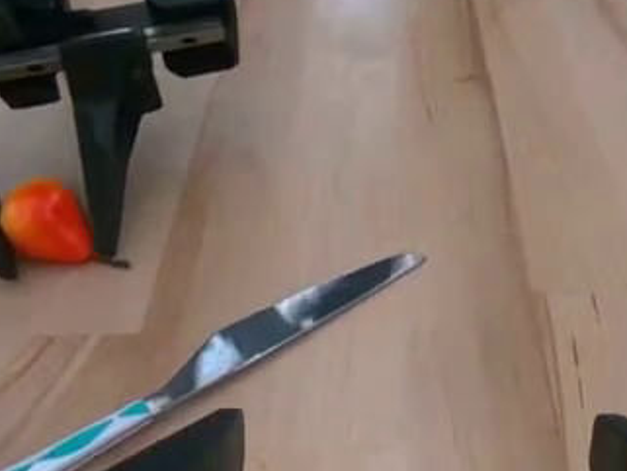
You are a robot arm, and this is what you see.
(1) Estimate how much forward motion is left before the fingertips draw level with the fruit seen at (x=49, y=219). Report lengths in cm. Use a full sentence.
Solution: The along-axis distance from the fingertips to the fruit seen at (x=49, y=219) works out to 14.2 cm.
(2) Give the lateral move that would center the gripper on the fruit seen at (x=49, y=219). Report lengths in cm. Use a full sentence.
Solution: Lining my fingers up with the fruit seen at (x=49, y=219) takes a sideways move of 13.2 cm to the left.
